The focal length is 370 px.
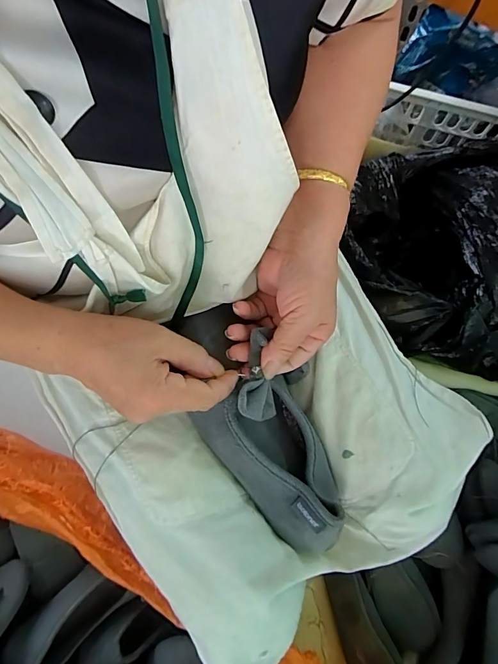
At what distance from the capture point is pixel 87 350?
0.261 m

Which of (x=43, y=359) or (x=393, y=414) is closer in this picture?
(x=43, y=359)

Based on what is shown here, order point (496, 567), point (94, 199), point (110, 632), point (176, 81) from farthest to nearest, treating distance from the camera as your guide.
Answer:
1. point (496, 567)
2. point (110, 632)
3. point (94, 199)
4. point (176, 81)

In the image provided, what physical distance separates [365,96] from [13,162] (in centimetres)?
25.7

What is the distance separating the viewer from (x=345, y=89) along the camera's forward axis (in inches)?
11.31

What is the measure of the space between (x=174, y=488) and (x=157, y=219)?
219 mm

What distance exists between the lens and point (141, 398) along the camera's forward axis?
261 millimetres

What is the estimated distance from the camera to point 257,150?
21.0 cm

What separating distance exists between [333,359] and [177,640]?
509 millimetres

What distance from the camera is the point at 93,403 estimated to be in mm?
336

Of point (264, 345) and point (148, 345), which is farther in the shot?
point (264, 345)

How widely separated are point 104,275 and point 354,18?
252 millimetres

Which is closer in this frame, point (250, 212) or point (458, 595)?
point (250, 212)

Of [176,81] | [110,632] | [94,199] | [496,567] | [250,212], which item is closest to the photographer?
[176,81]

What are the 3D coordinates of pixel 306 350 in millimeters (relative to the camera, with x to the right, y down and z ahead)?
(49, 16, 319)

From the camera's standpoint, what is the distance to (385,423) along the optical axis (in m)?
0.338

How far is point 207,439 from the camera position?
1.093 ft

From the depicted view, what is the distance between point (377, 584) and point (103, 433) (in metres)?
0.590

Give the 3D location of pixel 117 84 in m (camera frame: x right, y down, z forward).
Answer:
(-0.060, -0.113, 0.171)

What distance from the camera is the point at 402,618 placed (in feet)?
2.094

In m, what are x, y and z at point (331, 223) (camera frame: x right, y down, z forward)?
(0.064, -0.084, 0.289)

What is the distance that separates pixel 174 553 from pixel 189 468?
68 millimetres

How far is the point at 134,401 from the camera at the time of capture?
0.263 m
